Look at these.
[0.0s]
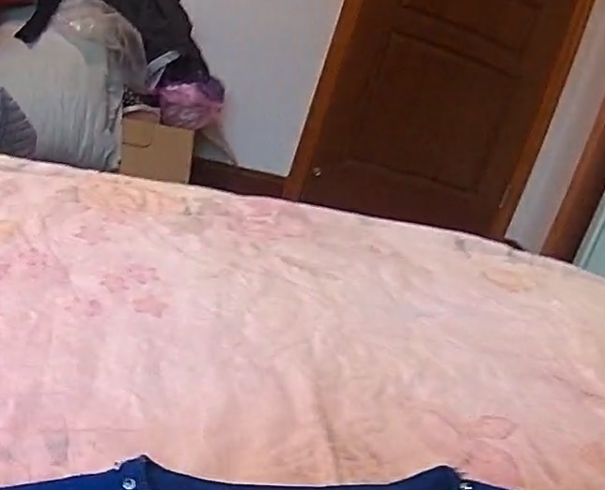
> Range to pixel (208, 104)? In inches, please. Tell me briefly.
85.2 in, roughly.
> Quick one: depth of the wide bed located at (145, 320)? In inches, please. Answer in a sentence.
I'd say 17.7 in.
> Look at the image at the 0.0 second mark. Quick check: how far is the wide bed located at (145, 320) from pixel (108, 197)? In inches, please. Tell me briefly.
roughly 8.2 in
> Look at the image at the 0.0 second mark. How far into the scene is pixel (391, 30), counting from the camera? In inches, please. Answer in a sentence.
Its depth is about 97.5 in.
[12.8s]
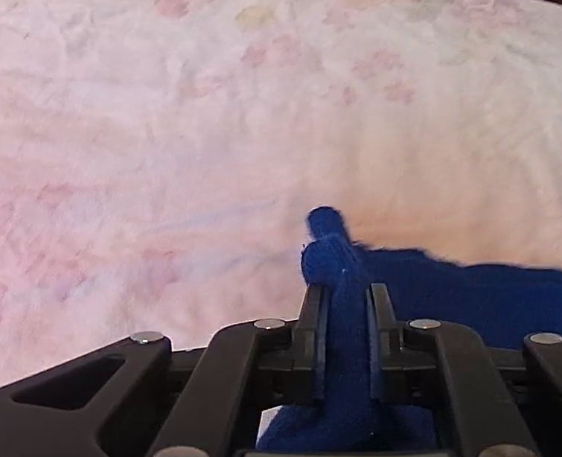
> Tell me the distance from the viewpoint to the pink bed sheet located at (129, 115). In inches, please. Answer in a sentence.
The pink bed sheet located at (129, 115) sits about 12.7 in away.
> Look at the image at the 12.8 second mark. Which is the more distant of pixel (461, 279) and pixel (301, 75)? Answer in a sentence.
Pixel (301, 75) is more distant.
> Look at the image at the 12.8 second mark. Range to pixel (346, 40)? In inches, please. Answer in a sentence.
It's about 16.7 in away.
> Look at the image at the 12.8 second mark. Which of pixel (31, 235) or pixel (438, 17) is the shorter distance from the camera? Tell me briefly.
Closer: pixel (31, 235)
